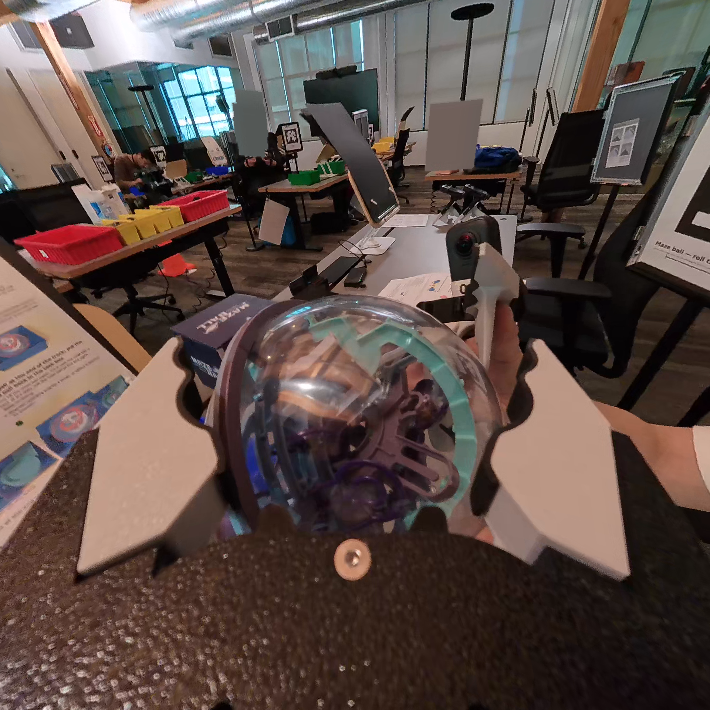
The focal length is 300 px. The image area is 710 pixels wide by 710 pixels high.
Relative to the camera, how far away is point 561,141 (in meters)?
2.322

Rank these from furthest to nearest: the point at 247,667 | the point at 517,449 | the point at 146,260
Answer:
the point at 146,260 → the point at 517,449 → the point at 247,667

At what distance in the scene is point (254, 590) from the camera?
0.152 ft

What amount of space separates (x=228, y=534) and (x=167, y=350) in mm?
145

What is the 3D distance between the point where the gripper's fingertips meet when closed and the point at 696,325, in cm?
273.0

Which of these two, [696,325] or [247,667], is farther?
[696,325]

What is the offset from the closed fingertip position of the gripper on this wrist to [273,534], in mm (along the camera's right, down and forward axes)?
(-15, 48, -97)

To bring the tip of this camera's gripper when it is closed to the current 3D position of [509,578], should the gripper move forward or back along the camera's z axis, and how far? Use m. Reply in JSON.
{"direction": "back", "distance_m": 0.105}

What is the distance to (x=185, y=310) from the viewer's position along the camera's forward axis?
2.644 m

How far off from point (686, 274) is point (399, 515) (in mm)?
725

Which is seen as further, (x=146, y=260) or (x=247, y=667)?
(x=146, y=260)

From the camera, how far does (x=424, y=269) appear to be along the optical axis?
113.5 cm

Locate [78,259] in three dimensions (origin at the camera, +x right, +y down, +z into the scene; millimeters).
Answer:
(-1330, -461, 1431)

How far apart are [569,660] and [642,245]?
79.9cm

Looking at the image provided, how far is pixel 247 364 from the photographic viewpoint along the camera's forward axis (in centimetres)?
12.0

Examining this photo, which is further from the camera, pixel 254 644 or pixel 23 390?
pixel 23 390

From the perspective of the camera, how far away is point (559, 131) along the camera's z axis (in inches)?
89.40

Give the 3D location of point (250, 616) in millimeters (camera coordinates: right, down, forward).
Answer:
(-15, 38, 44)

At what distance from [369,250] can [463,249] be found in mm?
1138

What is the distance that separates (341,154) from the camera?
1085 mm

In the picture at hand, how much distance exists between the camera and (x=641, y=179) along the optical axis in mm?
1111

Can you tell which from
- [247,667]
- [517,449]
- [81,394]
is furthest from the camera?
[81,394]

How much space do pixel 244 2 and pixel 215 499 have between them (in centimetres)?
748.8

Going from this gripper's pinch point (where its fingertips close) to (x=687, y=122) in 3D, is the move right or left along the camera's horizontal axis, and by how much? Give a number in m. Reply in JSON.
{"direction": "right", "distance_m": 0.537}

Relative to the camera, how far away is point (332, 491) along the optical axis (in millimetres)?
111

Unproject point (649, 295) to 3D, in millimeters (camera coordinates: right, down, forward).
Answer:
(823, -166, 831)

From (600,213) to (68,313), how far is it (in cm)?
497.4
